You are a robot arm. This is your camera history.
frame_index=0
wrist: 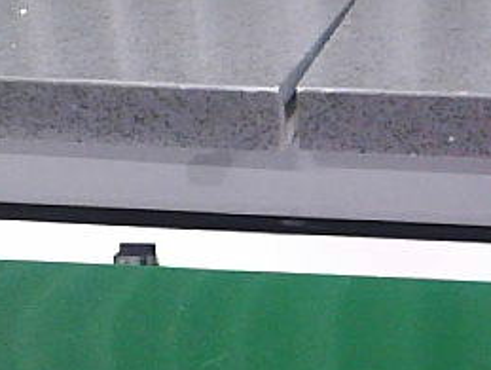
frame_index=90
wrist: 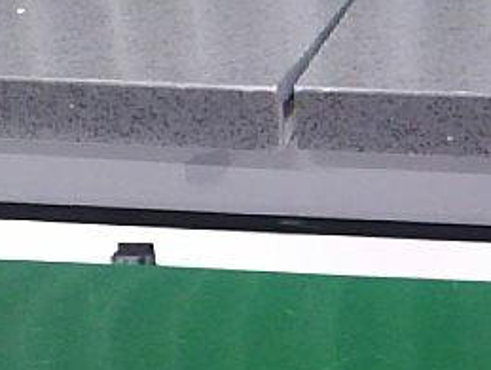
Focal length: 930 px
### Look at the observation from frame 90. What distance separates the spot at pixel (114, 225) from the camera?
0.618 m

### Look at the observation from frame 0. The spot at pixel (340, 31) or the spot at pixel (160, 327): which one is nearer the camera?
The spot at pixel (160, 327)

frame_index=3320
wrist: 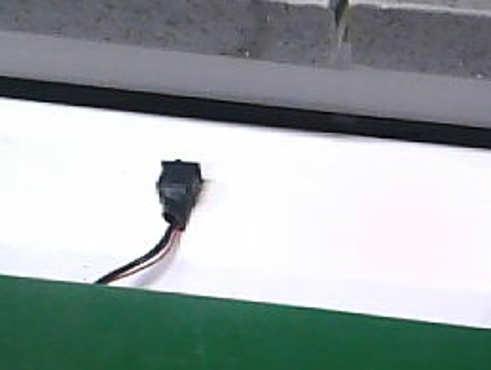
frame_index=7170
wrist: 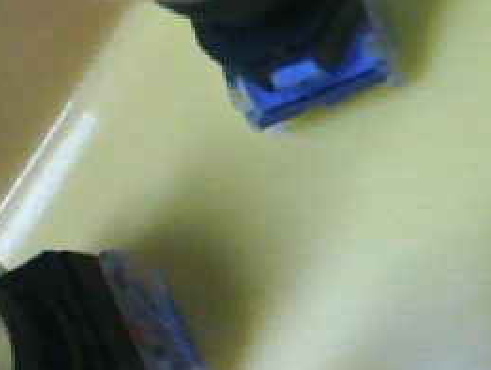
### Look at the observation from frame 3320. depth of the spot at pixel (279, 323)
0.364 m

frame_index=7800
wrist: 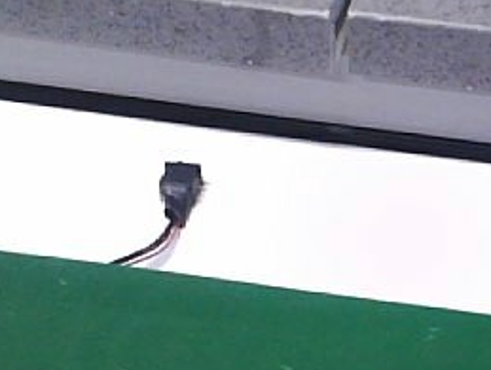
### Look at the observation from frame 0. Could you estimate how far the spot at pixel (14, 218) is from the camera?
0.635 m

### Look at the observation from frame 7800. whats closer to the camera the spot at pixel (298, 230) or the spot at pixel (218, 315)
The spot at pixel (218, 315)

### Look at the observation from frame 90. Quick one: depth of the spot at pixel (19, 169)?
0.617 m

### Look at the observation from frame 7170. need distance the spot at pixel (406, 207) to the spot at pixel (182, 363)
0.056 m

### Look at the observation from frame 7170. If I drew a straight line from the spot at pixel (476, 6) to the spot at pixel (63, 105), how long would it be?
0.095 m

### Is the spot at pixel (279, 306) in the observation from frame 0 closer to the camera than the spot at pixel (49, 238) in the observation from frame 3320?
Yes

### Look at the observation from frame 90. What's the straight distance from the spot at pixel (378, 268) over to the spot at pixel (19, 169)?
0.238 m

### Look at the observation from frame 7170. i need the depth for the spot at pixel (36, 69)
0.214 m

